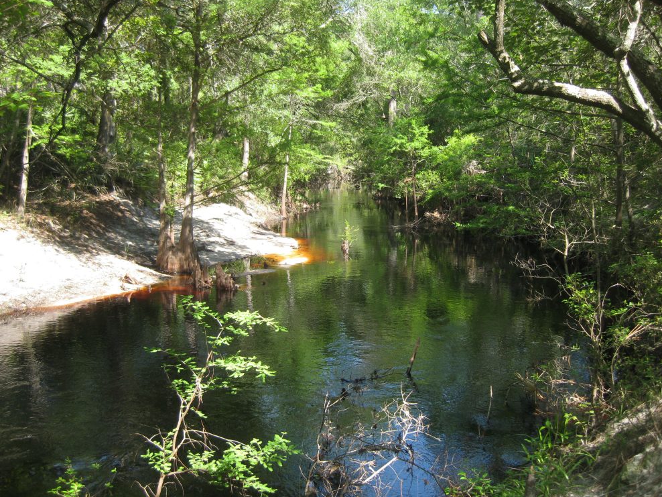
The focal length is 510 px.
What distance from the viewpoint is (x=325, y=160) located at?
38.4 meters

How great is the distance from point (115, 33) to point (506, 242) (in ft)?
68.5

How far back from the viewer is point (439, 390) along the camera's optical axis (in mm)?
10200

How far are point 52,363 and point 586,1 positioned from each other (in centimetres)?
1440

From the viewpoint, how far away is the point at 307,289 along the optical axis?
18.4 meters

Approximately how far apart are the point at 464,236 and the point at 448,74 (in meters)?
20.1

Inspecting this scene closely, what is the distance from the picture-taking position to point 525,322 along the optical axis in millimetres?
14226

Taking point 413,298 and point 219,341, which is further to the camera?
point 413,298

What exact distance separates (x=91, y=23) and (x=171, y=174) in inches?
716

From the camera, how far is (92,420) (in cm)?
917

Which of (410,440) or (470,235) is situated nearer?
(410,440)

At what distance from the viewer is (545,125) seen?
19.8m

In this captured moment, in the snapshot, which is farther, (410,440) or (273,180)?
(273,180)

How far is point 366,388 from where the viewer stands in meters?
10.3

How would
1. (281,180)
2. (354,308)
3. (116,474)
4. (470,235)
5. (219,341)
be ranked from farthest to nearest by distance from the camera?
(281,180)
(470,235)
(354,308)
(116,474)
(219,341)

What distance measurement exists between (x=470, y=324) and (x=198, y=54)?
13330 millimetres

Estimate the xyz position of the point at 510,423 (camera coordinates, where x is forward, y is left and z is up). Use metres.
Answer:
(8.90, -3.14, -3.06)

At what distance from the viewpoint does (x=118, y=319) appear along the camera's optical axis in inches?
598

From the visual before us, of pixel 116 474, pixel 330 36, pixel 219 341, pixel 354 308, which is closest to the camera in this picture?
pixel 219 341

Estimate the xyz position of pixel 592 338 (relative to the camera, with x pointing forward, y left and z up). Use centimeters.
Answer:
(825, -425, -146)

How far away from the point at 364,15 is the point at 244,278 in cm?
2478

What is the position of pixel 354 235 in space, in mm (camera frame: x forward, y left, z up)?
(30391, -1419, 757)

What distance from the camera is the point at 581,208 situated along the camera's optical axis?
1435 centimetres
